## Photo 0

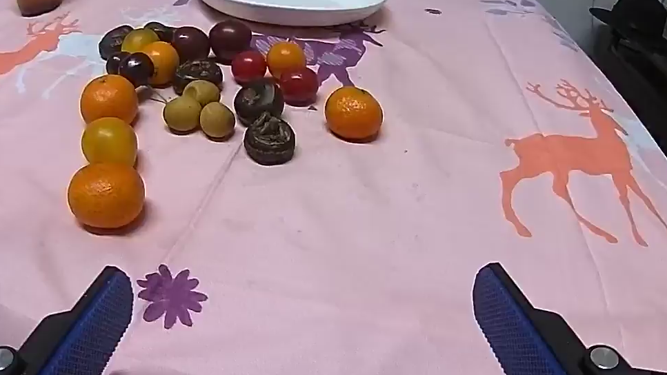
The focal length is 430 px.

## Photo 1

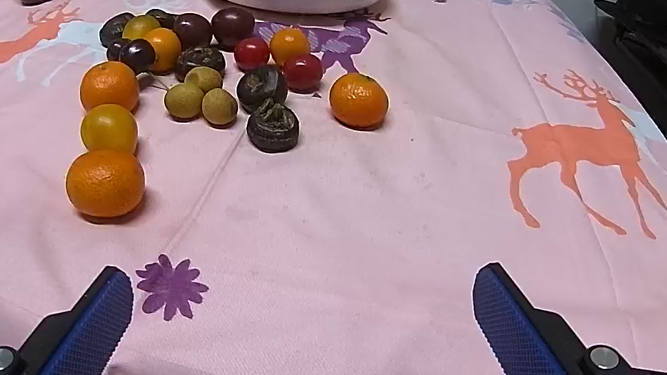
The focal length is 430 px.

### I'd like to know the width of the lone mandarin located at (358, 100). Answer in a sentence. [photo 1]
It measures about 44 mm.

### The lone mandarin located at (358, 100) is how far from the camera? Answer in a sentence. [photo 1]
Its depth is about 293 mm.

